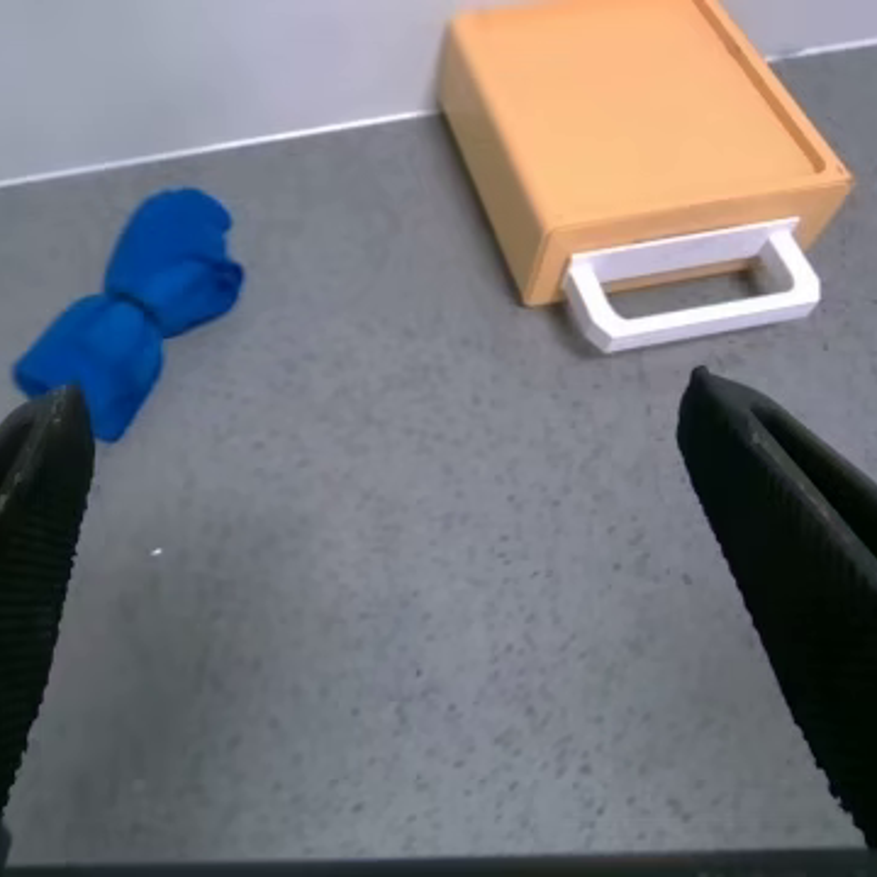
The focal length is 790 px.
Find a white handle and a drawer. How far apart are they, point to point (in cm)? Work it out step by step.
White handle: pixel (600, 266), depth ~ 48.6 cm
Drawer: pixel (639, 137), depth ~ 50.0 cm
Difference in the image plane ~ 9.1 cm
Depth difference = 50.0 - 48.6 = 1.4 cm
Distance = sqrt(difference in the image plane**2 + depth difference**2) = sqrt(9.1**2 + 1.4**2) = 9.2 cm
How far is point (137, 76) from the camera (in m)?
0.548
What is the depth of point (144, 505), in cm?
45.9
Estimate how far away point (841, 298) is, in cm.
52.0
